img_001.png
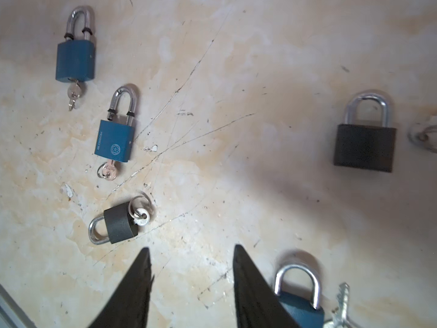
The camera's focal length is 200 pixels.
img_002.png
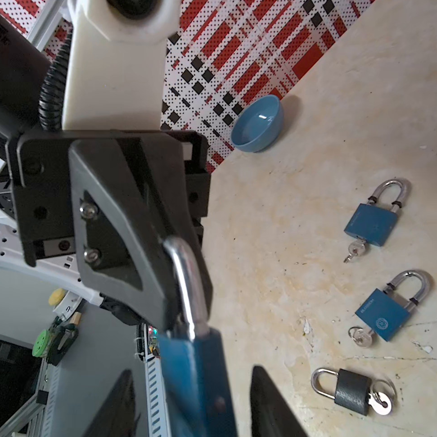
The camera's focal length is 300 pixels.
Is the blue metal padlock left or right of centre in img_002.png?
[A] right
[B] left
[A] right
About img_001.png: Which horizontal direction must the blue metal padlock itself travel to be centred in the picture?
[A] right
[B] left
[A] right
